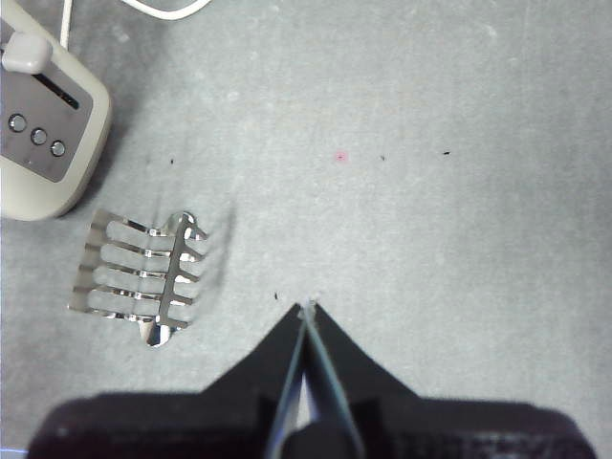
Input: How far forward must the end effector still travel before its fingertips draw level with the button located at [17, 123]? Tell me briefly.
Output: Something like 201 millimeters.
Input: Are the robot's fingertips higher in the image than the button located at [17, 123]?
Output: No.
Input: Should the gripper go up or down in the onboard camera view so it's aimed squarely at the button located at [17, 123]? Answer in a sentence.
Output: It has to go up to point at the button located at [17, 123].
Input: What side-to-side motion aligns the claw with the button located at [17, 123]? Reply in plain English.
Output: 212 millimeters to the left to line up with the button located at [17, 123].
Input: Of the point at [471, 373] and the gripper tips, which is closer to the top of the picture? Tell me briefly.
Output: The gripper tips are closer to the top edge than the point at [471, 373].
